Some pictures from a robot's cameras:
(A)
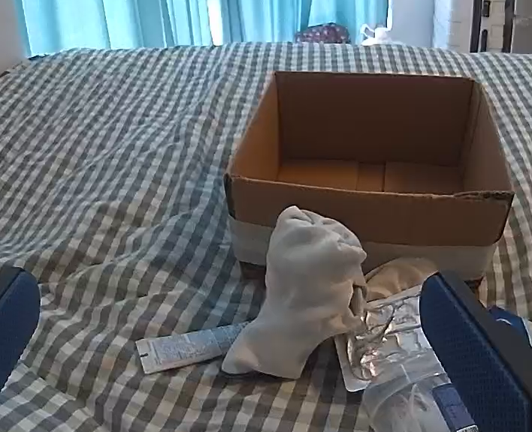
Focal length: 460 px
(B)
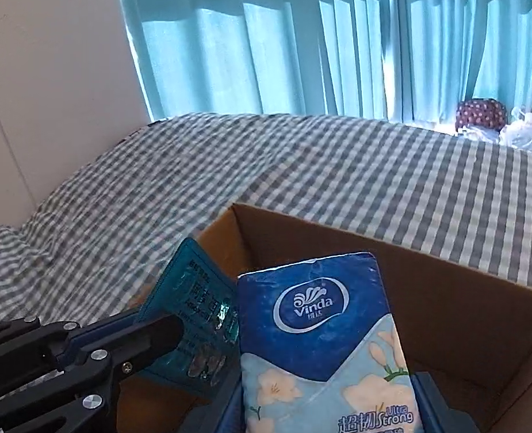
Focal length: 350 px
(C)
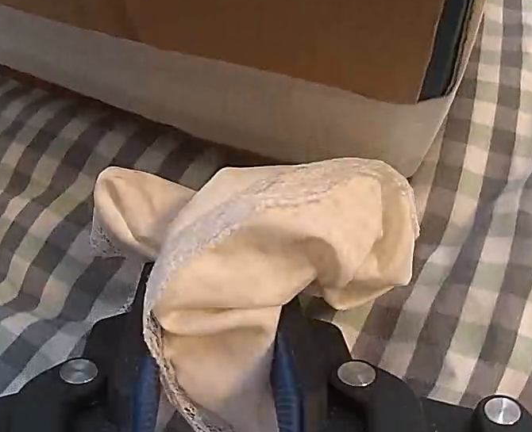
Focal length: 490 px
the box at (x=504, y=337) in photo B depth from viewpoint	15.0 cm
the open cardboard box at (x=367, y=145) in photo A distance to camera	49.6 cm
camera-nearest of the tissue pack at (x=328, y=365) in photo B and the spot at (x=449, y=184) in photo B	The tissue pack at (x=328, y=365) in photo B
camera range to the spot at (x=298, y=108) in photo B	132.5 cm
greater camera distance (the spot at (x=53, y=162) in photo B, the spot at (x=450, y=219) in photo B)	The spot at (x=53, y=162) in photo B
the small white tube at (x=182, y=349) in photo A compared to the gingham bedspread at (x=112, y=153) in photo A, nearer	The small white tube
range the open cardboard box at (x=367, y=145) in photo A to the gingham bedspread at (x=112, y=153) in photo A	29.7 cm
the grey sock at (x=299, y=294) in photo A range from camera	28.8 cm
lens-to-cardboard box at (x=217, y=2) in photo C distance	9.7 cm
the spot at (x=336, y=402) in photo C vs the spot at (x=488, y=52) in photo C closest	The spot at (x=336, y=402) in photo C
